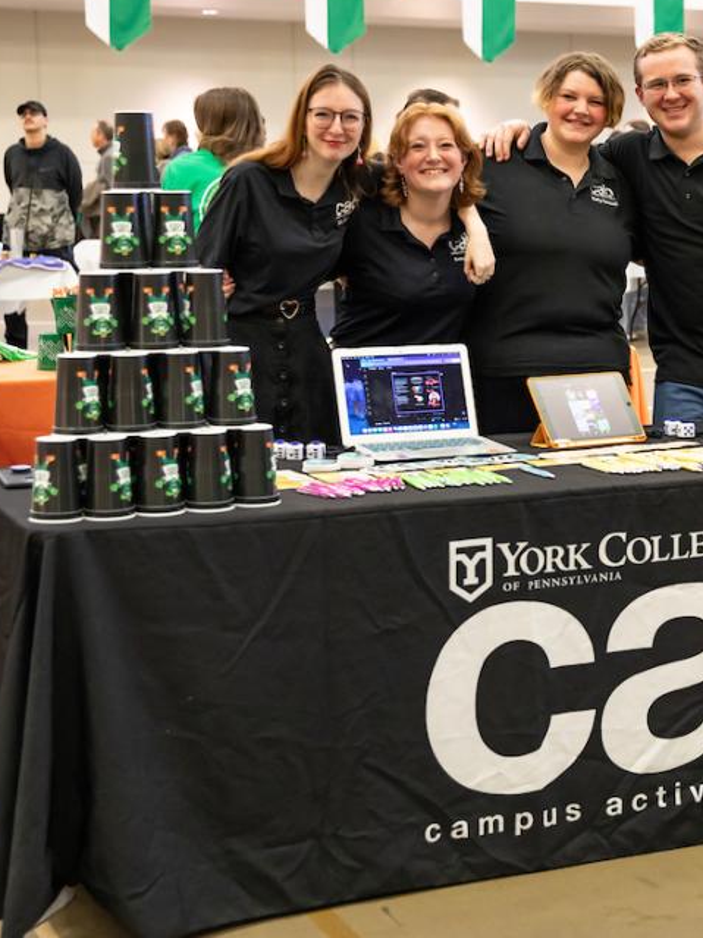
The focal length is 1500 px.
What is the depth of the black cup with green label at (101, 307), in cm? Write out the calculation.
Edges: (103, 271), (100, 351)
Actual size ≈ 13.5 cm
Size in pixels = √((103 - 100)² + (351 - 271)²) = 80 px
Depth = focal length × actual size / size in pixels = 1500 × 13.5 / 80 = 253.1 cm
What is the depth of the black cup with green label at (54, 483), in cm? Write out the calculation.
Edges: (59, 434), (55, 522)
Actual size ≈ 14.2 cm
Size in pixels = √((59 - 55)² + (522 - 434)²) = 88 px
Depth = focal length × actual size / size in pixels = 1500 × 14.2 / 88 = 242.0 cm
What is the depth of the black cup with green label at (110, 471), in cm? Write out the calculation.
Edges: (106, 433), (111, 518)
Actual size ≈ 13.8 cm
Size in pixels = √((111 - 106)² + (518 - 433)²) = 85 px
Depth = focal length × actual size / size in pixels = 1500 × 13.8 / 85 = 243.5 cm
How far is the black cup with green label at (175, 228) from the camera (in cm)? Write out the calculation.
Edges: (174, 191), (172, 267)
Actual size ≈ 13.1 cm
Size in pixels = √((174 - 172)² + (267 - 191)²) = 76 px
Depth = focal length × actual size / size in pixels = 1500 × 13.1 / 76 = 258.6 cm
